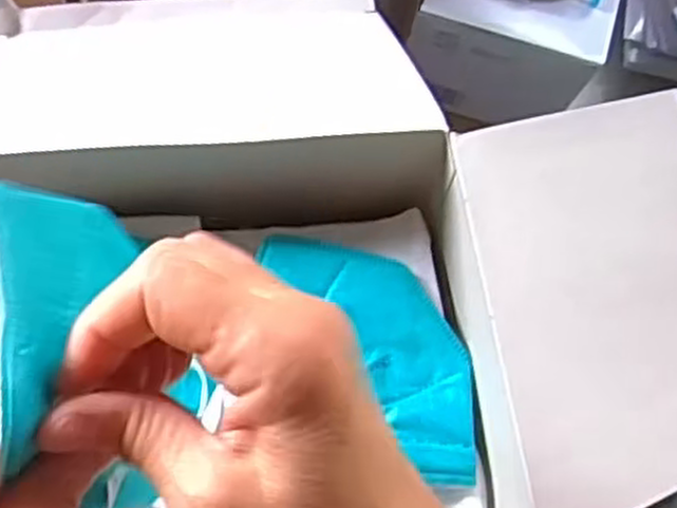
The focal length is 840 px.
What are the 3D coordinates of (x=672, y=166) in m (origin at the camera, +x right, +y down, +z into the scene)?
(0.137, -0.037, 0.365)

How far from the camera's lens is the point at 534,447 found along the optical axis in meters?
0.34

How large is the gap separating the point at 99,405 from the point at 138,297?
1.38 inches

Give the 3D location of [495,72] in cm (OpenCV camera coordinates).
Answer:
(15.5, -18.2, 85.4)

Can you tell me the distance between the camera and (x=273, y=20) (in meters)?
0.53

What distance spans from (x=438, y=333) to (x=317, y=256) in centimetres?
6.8

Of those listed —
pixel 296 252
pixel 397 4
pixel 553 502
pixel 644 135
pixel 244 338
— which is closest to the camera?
pixel 244 338

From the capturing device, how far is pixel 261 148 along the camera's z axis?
16.06 inches

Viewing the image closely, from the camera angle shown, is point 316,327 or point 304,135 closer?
point 316,327

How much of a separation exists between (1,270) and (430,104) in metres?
0.25

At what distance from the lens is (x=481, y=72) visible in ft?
2.81

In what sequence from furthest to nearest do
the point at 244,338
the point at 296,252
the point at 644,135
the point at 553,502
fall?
the point at 296,252, the point at 644,135, the point at 553,502, the point at 244,338

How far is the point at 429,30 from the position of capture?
84.6 centimetres

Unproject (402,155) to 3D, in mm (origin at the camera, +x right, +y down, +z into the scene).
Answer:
(31, -48, 417)

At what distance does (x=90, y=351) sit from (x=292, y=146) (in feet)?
0.65

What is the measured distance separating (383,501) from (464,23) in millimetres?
681

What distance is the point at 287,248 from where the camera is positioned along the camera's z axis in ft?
1.37

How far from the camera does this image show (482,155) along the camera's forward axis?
15.43 inches

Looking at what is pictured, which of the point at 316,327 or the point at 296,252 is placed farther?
the point at 296,252

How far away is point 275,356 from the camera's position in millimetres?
220

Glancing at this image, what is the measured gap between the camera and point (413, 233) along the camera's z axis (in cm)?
44.1

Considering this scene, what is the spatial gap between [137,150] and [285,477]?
0.22 m

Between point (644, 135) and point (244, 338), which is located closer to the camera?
point (244, 338)
